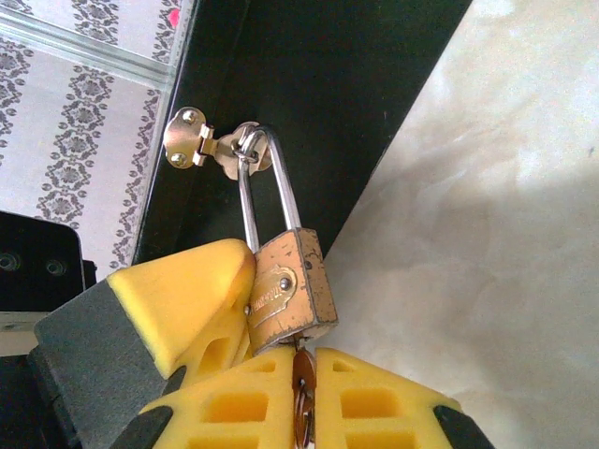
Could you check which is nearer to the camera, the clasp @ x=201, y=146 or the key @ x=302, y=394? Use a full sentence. Looking at the clasp @ x=201, y=146 and the key @ x=302, y=394, what sits nearer the lens is the key.
